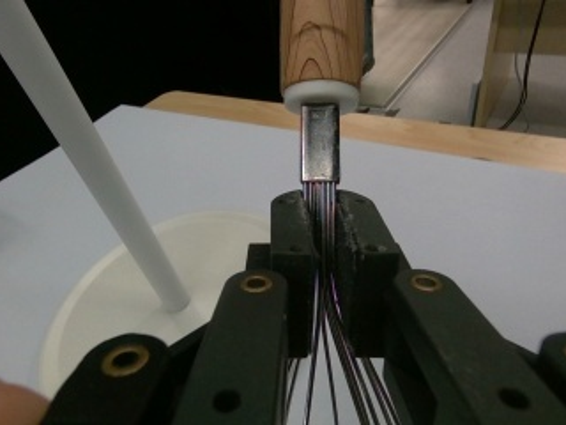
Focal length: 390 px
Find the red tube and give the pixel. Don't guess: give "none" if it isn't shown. none
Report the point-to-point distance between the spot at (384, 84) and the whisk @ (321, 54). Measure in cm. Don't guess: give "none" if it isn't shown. 217.3 centimeters
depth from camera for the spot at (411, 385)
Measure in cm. 6.9 centimeters
